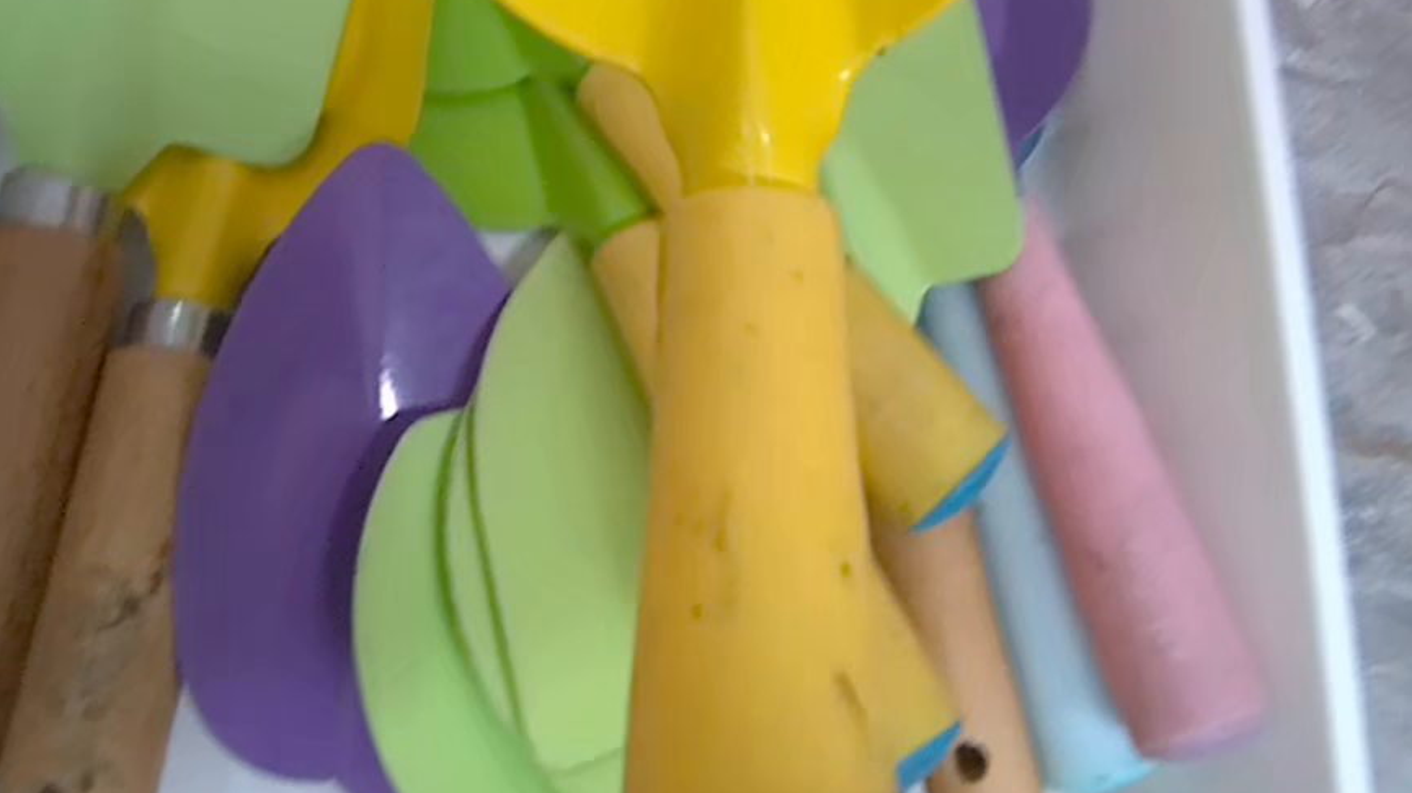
- For a person standing where the camera is and facing the same way, which hand, right or left, is nearer to the wood handle seen at (35, 296)?
- left
- If the pink handle seen at (1167, 637) and the wood handle seen at (35, 296) were swept rightward together in the camera's view, which of the wood handle seen at (35, 296) or the pink handle seen at (1167, 637) would be at the back, liable to be bumped from behind?
- the wood handle
- If the image is revealed gradually from the bottom up, which of the wood handle seen at (35, 296) or the pink handle seen at (1167, 637) appears first?
- the pink handle
- Someone directly behind the camera, looking where it looks, wants to face the pink handle seen at (1167, 637). Should they turn left or right?
- right
